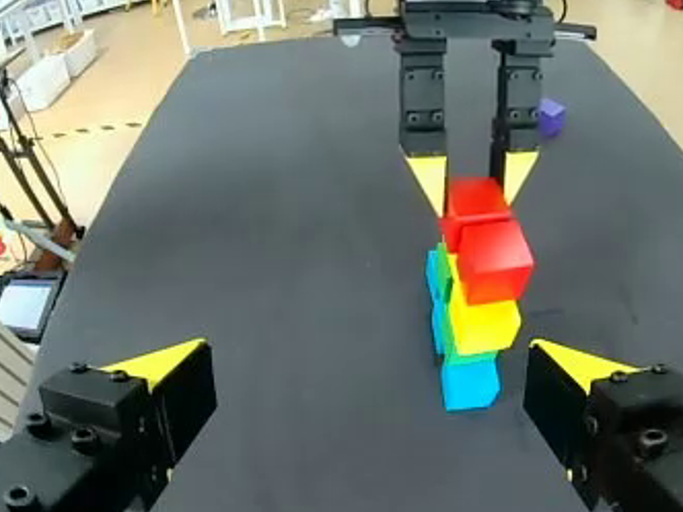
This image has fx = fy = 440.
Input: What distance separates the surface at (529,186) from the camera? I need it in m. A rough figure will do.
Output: That's 0.39 metres.
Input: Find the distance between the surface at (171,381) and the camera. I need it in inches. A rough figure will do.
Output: I'd estimate 4 inches.
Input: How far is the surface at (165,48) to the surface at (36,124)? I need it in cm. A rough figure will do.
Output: Roughly 107 centimetres in a straight line.
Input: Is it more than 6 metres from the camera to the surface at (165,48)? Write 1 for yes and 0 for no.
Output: 0
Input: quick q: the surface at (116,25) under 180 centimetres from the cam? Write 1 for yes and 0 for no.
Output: 0
